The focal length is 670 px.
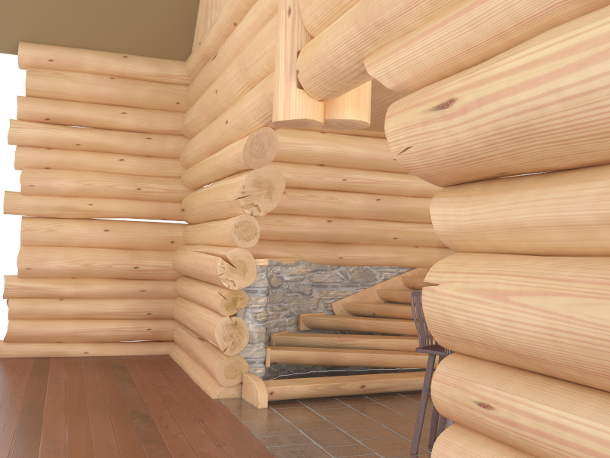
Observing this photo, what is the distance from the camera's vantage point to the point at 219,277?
7114 mm

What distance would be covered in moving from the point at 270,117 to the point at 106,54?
4.79 m

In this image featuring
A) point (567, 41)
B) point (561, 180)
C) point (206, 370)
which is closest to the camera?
point (567, 41)

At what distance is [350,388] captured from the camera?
7.27 metres

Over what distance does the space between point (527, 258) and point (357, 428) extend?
398cm

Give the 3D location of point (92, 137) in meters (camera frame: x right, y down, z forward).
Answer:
(-3.01, -1.29, 9.56)

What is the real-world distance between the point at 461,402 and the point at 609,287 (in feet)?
3.10

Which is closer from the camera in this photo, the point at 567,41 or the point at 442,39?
the point at 567,41

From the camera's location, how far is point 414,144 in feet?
10.3

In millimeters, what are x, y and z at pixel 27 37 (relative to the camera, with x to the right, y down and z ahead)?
(-3842, -2651, 9396)

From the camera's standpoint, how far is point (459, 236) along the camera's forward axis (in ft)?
9.87

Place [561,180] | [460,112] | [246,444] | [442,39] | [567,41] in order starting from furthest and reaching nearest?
[246,444] > [442,39] > [460,112] > [561,180] > [567,41]

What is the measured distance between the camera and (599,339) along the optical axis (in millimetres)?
2011

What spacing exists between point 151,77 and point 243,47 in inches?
129

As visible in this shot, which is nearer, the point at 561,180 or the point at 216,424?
the point at 561,180

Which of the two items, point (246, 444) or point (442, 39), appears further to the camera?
point (246, 444)

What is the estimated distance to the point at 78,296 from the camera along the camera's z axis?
9.60 m

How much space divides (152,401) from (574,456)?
5463mm

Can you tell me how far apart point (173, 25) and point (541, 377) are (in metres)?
8.58

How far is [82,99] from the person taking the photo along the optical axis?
966 centimetres

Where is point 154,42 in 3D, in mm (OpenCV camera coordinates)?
(-2200, -2716, 9868)

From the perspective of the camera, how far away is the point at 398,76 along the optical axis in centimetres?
356

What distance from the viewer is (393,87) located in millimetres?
3653
